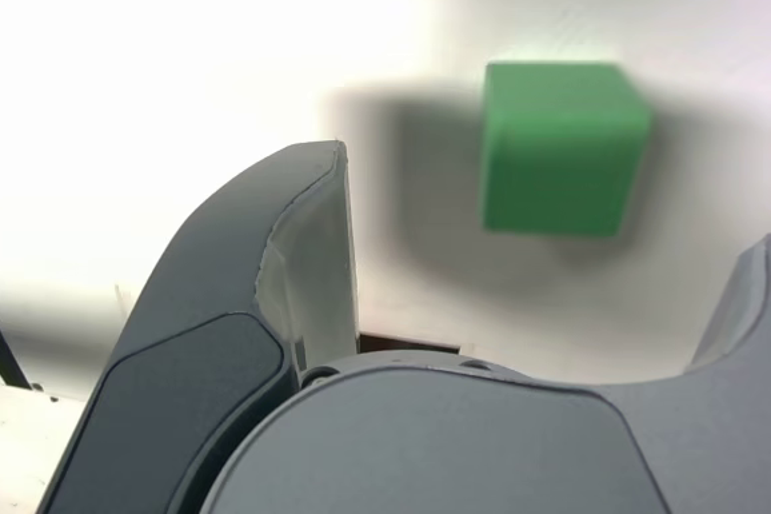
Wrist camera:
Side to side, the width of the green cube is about 1.6 in.
